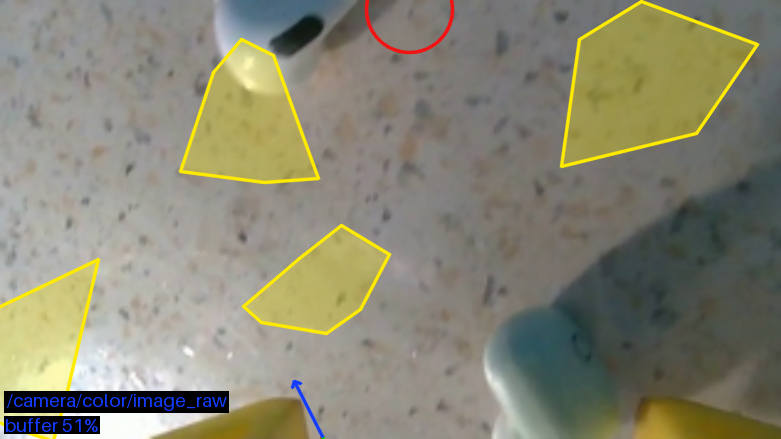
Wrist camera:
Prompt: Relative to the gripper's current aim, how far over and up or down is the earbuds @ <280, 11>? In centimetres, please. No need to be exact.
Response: left: 3, up: 5

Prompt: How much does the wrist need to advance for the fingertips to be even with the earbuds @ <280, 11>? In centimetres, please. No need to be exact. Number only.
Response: 2

